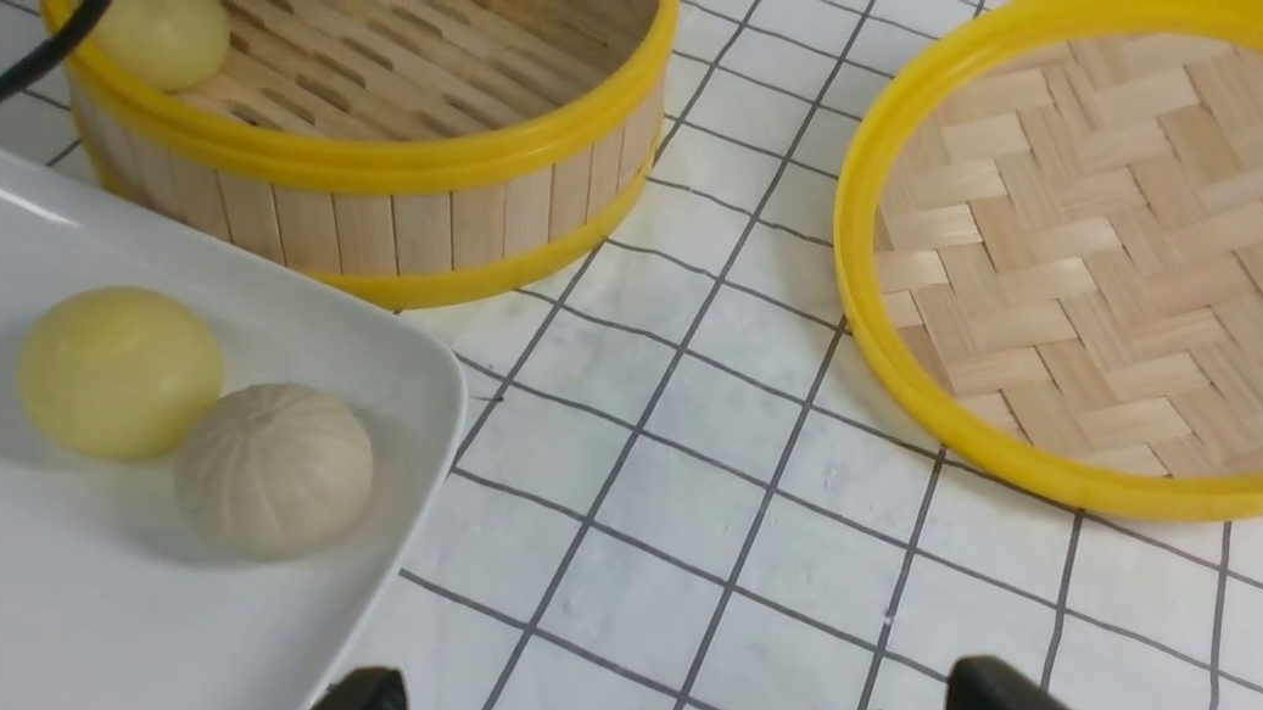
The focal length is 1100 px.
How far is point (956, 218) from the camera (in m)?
0.409
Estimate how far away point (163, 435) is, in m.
0.324
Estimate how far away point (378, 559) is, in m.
0.316
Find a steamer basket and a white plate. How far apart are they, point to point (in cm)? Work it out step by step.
Steamer basket: at (408, 147), depth: about 34.0 cm
White plate: at (73, 665), depth: about 29.8 cm
Difference in the image plane: about 17.1 cm
Depth difference = 34.0 - 29.8 = 4.2 cm
Straight-line distance = sqrt(difference in the image plane^2 + depth difference^2) = sqrt(17.1^2 + 4.2^2) = 17.6 cm
